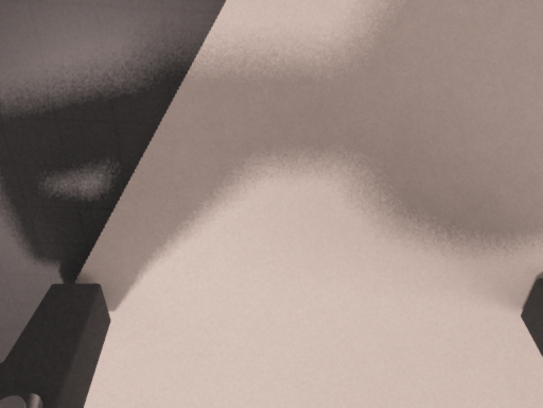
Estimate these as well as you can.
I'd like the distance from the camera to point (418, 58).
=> 7.0 cm
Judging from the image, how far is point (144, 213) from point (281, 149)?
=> 2.7 cm
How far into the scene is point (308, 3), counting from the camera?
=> 6.5 cm
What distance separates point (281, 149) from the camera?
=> 7.9 cm
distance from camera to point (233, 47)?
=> 6.9 cm
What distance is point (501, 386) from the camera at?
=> 12.2 cm
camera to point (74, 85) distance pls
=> 7.3 cm
